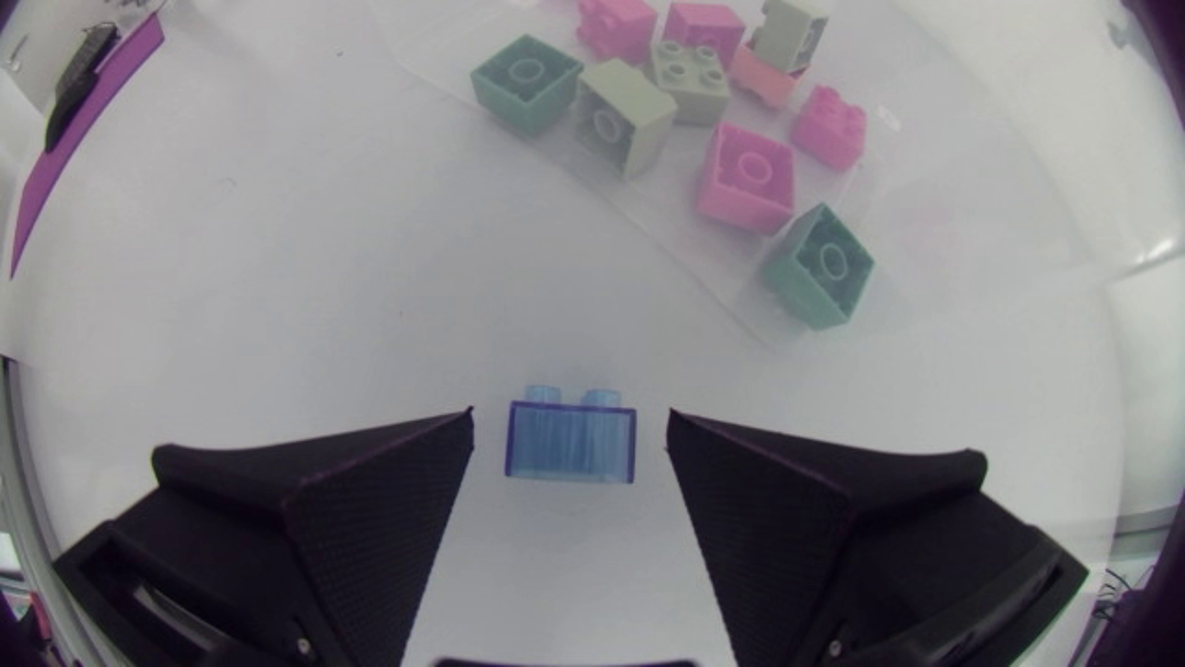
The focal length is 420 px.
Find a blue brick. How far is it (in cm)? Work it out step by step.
Position in the image: (573, 445)
Endpoints: (508, 431), (635, 438)
Apparent size = √((635 − 508)² + (438 − 431)²) = 127 px
Physical size ≈ 3.2 cm
Depth = focal length × physical size ÷ apparent size = 420 × 3.2 ÷ 127 = 10.6 cm
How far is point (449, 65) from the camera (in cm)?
17.2
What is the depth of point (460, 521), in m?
0.118
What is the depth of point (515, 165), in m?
0.156
